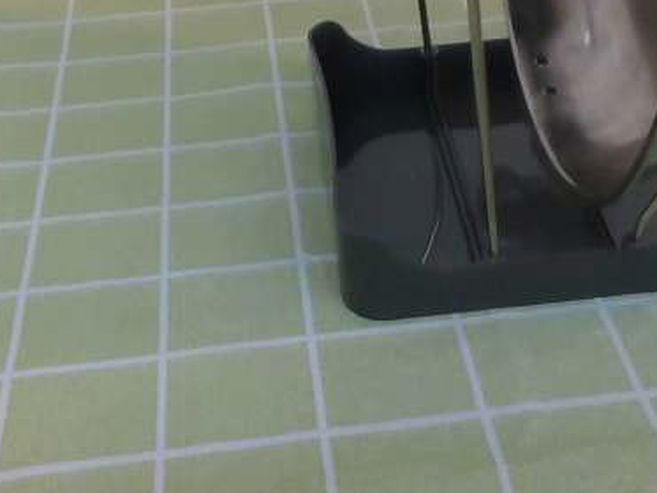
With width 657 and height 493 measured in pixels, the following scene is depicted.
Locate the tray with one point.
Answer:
(386, 236)

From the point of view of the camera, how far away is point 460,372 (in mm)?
353

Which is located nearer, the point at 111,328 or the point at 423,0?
the point at 111,328

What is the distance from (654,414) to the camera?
13.06 inches

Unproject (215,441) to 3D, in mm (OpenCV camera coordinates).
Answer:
(-36, 62, 337)

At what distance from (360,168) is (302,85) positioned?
0.263 ft

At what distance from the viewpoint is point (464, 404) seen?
341 millimetres

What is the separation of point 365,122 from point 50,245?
0.488 ft

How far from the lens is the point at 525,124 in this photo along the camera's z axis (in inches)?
18.40

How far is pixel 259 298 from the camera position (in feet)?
1.28

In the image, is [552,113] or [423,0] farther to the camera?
[423,0]

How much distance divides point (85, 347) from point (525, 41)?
20.1 cm

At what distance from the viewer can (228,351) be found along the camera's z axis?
0.37m

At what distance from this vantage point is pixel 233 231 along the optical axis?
42.4 cm

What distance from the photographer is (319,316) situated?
38.1 centimetres

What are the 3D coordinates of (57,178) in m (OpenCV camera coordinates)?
(-0.116, -0.029, 0.461)

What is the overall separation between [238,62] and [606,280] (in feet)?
0.78
